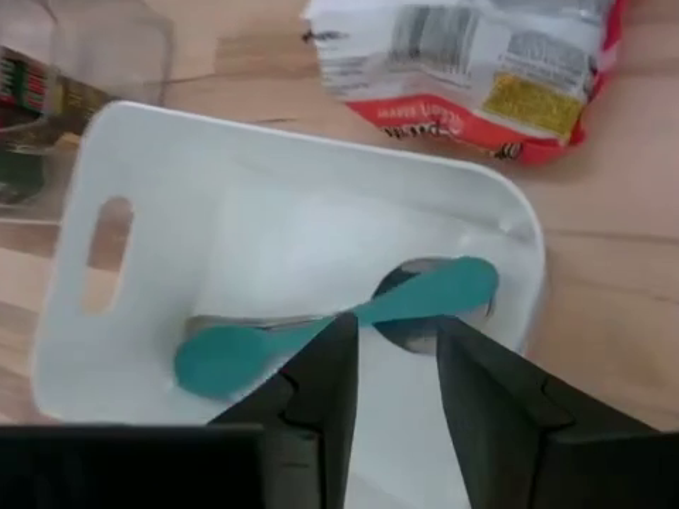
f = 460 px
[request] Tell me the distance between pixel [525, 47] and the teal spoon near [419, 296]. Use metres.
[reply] Roughly 0.093 metres
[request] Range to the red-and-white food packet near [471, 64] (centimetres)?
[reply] Roughly 15.3 centimetres
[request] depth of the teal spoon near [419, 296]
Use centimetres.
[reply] Roughly 17.5 centimetres
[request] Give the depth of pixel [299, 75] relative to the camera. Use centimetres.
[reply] Roughly 24.9 centimetres
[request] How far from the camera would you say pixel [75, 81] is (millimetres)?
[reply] Roughly 282 millimetres
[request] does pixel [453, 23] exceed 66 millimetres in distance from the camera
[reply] Yep
